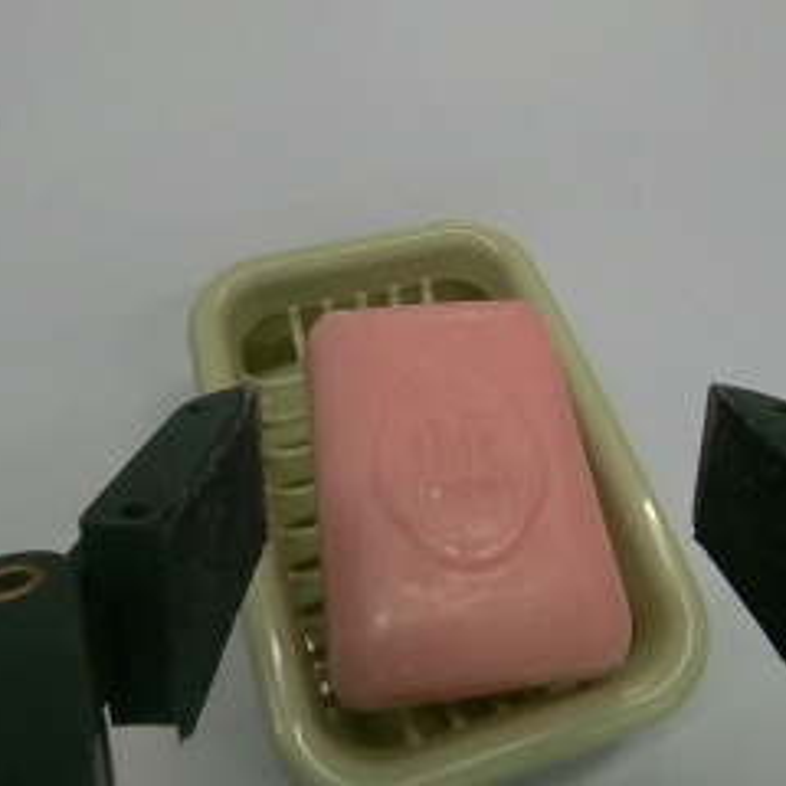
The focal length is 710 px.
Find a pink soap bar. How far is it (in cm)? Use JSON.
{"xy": [476, 600], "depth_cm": 11.9}
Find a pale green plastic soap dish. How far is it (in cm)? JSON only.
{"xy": [476, 741], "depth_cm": 12.2}
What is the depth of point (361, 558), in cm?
12.2
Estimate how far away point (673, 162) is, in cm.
24.4
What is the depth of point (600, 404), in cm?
15.6
